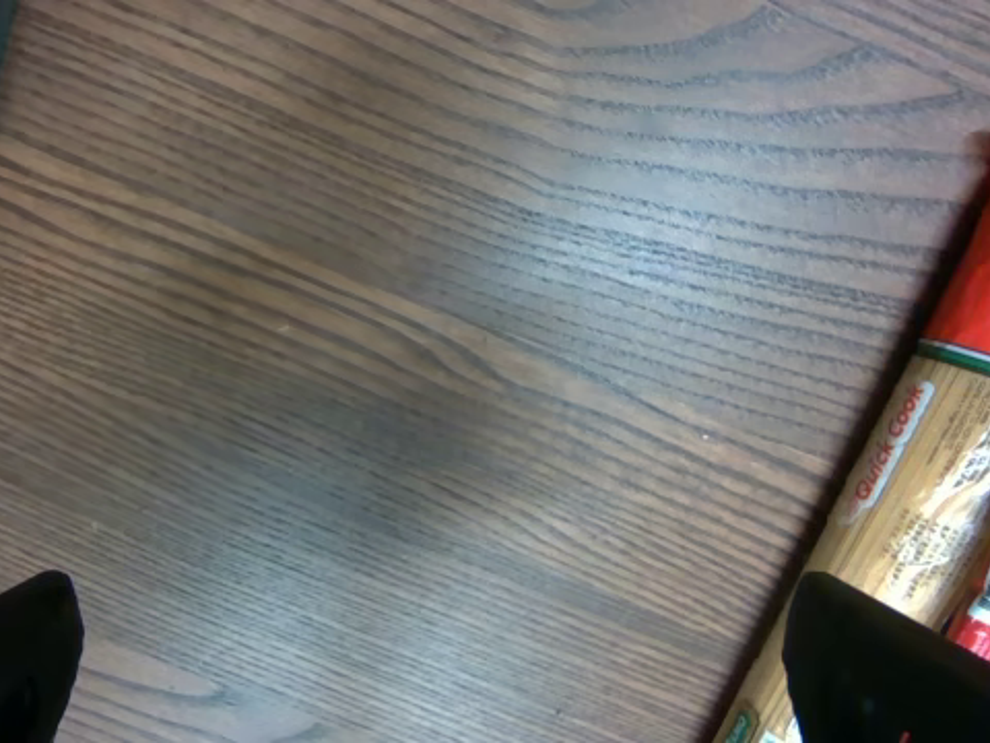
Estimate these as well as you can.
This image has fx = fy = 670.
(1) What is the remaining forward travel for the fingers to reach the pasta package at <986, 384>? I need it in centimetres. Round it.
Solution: Estimated 10 cm.
